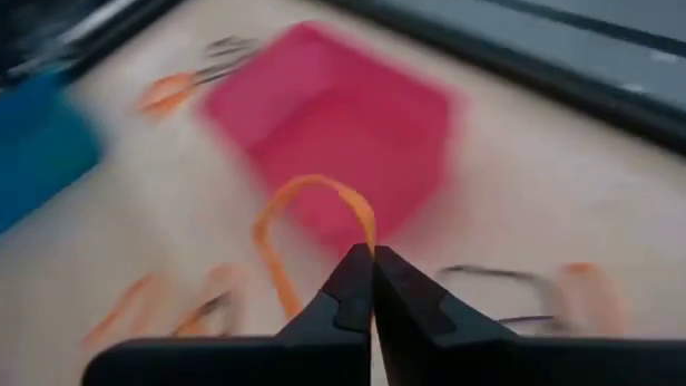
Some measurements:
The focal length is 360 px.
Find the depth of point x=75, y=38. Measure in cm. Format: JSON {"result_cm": 55.1}
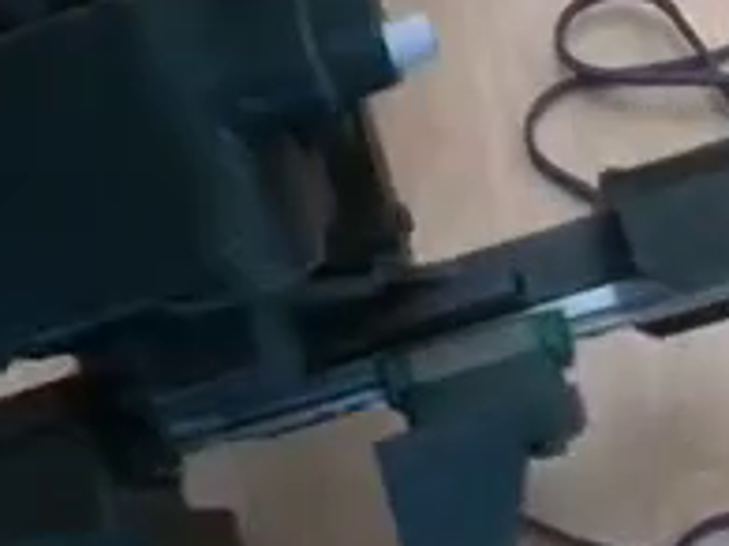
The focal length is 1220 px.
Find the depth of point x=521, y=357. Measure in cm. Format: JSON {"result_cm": 16.6}
